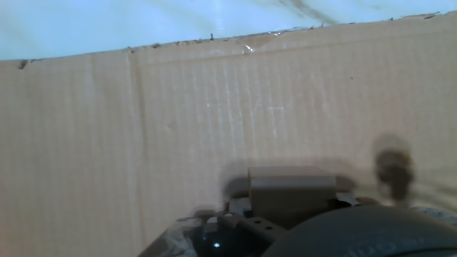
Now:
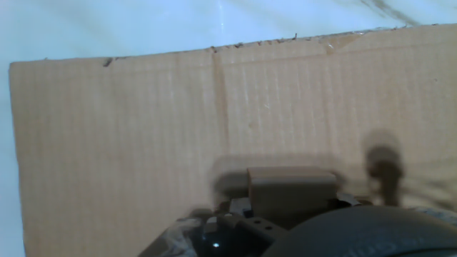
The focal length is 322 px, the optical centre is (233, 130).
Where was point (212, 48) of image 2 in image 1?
[129, 48]
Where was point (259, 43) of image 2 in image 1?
[177, 43]
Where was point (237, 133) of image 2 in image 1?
[155, 134]
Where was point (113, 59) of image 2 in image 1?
[28, 61]
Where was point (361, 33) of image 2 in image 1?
[278, 33]
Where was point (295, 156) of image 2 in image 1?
[214, 156]
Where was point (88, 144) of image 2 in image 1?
[5, 147]
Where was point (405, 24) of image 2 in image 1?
[321, 23]
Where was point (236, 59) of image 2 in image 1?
[154, 60]
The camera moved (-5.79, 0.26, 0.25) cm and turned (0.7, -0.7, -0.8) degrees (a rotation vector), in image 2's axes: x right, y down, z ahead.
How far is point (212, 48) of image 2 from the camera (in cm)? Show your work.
Same point in image 1: (129, 48)
Lens distortion: small
Without the rotation = (129, 48) rotated by (-0.7, 0.7, 0.8) degrees = (135, 51)
Shift in x = 135 - 212 = -77 px
Pixels from centre = 135 - 233 = -98 px
Depth = (focal length * move right - pixels from centre * move ahead) / shift = (322 * (-5.79) - (-98) * 0.25) / (-77) = (-1864.38 - (-24.5)) / (-77) = -1839.88 / (-77) = 23.9 cm
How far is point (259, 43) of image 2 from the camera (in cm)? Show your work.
Same point in image 1: (177, 43)
Lens distortion: small
Without the rotation = (177, 43) rotated by (-0.7, 0.7, 0.8) degrees = (182, 47)
Shift in x = 182 - 259 = -77 px
Pixels from centre = 182 - 233 = -51 px
Depth = (focal length * move right - pixels from centre * move ahead) / shift = (322 * (-5.79) - (-51) * 0.25) / (-77) = (-1864.38 - (-12.75)) / (-77) = -1851.63 / (-77) = 24.0 cm
